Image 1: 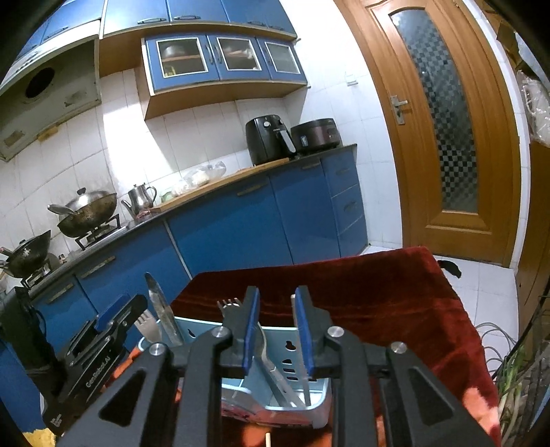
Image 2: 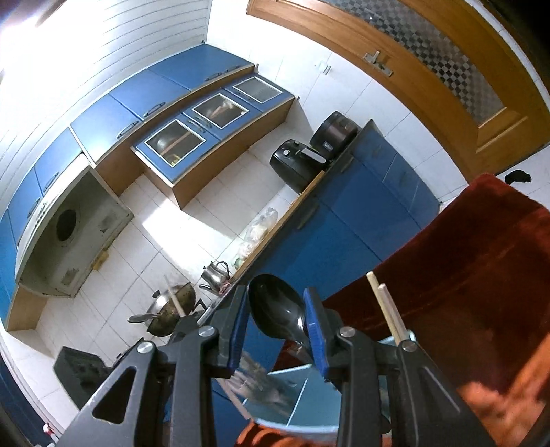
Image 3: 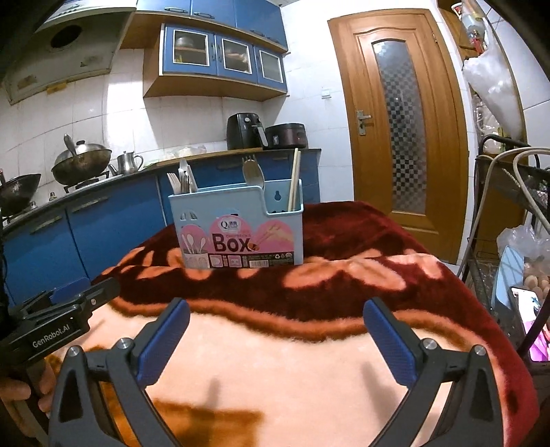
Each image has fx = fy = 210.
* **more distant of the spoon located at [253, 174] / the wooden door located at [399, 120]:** the wooden door
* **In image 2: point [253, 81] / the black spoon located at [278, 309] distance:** 1.644 meters
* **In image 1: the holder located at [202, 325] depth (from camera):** 0.201 meters
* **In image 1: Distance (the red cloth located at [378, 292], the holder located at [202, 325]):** 0.259 meters
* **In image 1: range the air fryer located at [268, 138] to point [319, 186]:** 0.388 meters
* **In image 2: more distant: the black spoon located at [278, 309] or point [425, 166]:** point [425, 166]
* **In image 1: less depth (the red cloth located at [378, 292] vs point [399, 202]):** the red cloth located at [378, 292]
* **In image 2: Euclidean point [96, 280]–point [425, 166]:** 2.235 meters
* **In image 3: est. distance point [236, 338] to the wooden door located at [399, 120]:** 1.510 meters
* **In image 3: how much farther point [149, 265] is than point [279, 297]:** 0.148 meters
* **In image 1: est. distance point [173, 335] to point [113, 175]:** 1.073 meters
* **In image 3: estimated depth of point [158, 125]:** 1.036 meters
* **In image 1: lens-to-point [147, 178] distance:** 0.972 meters
